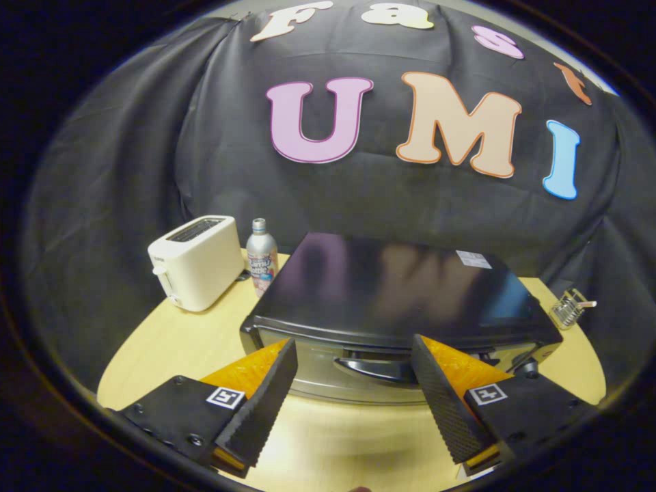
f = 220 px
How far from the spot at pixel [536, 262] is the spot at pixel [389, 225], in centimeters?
Approximately 55.8cm.
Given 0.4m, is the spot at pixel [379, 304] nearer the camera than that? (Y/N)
Y.
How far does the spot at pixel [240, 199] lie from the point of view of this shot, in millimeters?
660mm or so.
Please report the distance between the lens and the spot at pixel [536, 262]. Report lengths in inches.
The camera is 20.2in from the spot at pixel [536, 262].
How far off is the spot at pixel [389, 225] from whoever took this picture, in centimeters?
That's 60.2cm.
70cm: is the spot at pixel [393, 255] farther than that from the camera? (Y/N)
N.
